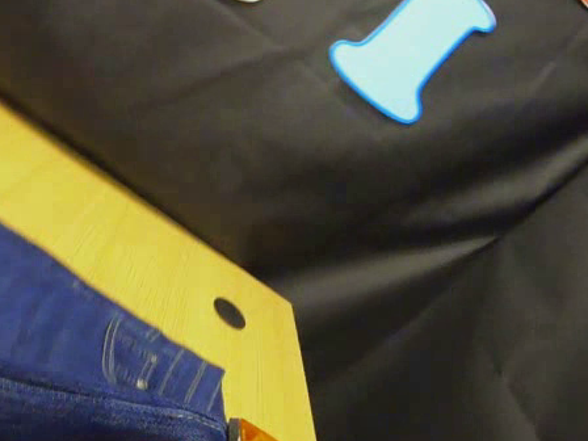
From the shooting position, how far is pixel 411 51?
43.5 centimetres

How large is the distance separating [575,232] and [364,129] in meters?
0.40

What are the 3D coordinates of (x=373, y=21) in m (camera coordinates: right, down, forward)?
(0.096, -0.246, 0.409)

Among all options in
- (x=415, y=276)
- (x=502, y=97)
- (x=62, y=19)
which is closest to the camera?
(x=62, y=19)

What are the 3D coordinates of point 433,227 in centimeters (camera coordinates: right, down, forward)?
(21.4, 1.0, 61.3)

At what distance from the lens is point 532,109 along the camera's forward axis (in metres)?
0.51

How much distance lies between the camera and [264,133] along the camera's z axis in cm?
48.5

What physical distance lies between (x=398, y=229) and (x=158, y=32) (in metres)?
0.44

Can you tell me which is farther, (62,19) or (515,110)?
(515,110)

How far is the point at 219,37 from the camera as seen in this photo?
0.39m

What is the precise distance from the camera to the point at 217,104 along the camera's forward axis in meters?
0.45

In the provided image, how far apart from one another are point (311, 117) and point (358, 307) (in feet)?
1.27

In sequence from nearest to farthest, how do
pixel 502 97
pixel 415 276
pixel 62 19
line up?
1. pixel 62 19
2. pixel 502 97
3. pixel 415 276

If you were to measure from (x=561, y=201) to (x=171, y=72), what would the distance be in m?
0.62

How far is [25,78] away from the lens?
383mm

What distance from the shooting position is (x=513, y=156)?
0.56 meters

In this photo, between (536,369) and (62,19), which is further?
(536,369)

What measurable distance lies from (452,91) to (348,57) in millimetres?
143

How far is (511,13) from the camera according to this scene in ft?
1.39

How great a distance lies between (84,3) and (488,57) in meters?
0.47

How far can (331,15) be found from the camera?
399 mm

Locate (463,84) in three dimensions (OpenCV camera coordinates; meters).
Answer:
(0.218, -0.192, 0.471)

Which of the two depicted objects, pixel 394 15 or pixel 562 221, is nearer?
pixel 394 15
